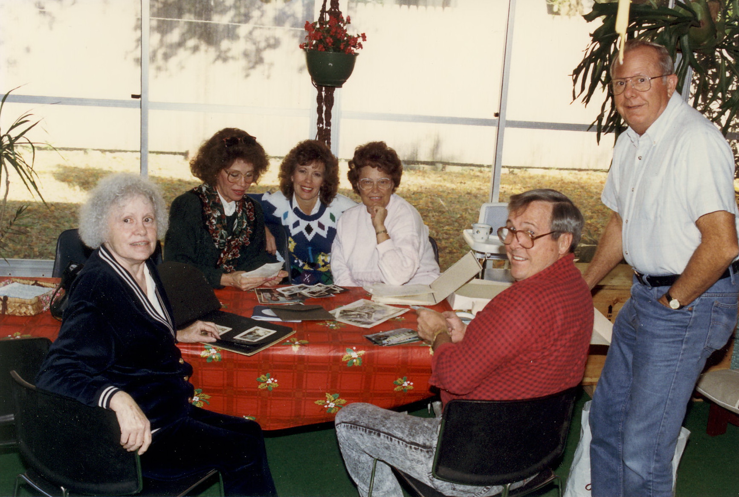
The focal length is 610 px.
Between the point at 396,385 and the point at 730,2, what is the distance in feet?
11.8

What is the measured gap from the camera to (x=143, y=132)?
4711mm

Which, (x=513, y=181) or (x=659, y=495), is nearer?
(x=659, y=495)

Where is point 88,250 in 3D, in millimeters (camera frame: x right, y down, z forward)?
(-1290, 10, 2820)

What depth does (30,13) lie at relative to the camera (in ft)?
17.5

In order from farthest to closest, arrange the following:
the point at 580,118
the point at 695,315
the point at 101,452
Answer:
the point at 580,118, the point at 695,315, the point at 101,452

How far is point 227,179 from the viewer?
10.3 feet

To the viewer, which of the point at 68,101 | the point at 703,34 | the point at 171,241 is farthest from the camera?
the point at 68,101

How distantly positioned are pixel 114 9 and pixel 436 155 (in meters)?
3.30

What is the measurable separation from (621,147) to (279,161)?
14.0 ft

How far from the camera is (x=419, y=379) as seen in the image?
2.16 metres

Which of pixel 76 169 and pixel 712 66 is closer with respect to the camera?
pixel 712 66

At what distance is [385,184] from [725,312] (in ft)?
5.60

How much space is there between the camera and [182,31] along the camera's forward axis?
17.7 ft

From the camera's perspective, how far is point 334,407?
7.08 ft

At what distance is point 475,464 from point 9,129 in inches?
145

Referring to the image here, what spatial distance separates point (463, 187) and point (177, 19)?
3610 mm

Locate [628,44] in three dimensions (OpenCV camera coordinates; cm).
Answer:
(93, -73, 219)

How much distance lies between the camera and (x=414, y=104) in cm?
597

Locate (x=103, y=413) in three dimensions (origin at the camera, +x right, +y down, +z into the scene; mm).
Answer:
(-637, 396, 1471)

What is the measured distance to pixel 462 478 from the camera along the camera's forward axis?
1.68 m

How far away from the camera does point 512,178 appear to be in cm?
661

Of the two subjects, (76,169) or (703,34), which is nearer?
(703,34)
